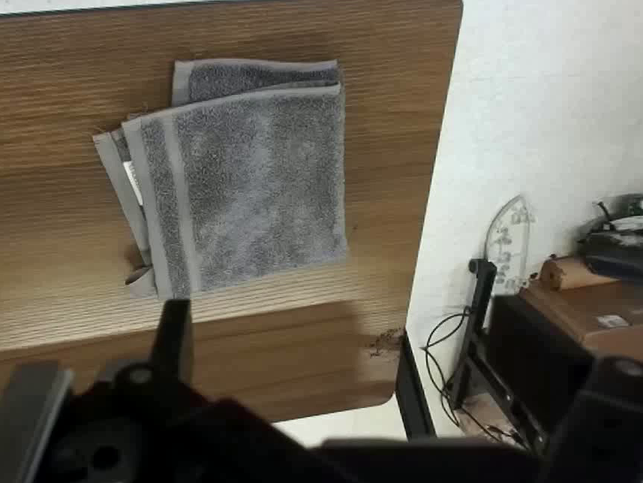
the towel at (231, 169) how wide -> Approx. 0.188 meters.
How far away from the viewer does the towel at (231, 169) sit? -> Approx. 0.445 meters.
